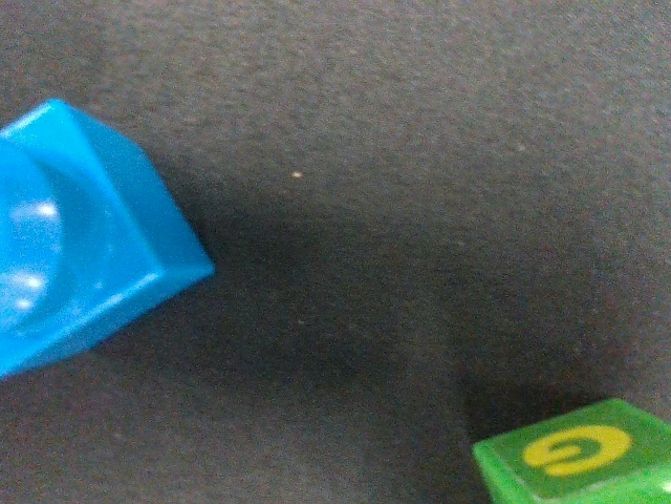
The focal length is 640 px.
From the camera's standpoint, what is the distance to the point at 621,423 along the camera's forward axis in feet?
0.38

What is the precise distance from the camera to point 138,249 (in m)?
0.09

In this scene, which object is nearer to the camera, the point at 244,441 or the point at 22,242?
the point at 22,242

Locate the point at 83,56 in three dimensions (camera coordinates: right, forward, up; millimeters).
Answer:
(-52, 132, 40)

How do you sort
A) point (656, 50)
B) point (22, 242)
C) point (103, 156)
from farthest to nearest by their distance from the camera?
point (656, 50)
point (103, 156)
point (22, 242)

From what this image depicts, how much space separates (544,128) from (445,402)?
0.195 ft

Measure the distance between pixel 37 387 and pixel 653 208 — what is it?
0.429 ft

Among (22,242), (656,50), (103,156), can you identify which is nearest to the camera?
(22,242)

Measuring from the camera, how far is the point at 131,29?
132mm

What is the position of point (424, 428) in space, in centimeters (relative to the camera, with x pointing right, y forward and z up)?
(1.8, 13.1, -3.6)

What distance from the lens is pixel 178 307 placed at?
0.13 metres

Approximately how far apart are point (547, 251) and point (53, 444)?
108 mm

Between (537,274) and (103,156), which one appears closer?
(103,156)

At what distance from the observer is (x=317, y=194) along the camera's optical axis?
0.13 metres

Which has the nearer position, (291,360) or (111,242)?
(111,242)

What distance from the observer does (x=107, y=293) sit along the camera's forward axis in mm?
94

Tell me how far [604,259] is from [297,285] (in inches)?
2.46

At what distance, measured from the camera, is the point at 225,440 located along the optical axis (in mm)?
132

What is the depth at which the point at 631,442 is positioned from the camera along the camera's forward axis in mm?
107

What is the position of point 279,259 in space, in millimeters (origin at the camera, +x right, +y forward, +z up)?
(-12, 131, -1)

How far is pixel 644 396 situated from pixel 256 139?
9.5cm

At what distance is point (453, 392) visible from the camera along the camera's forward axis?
0.13 m
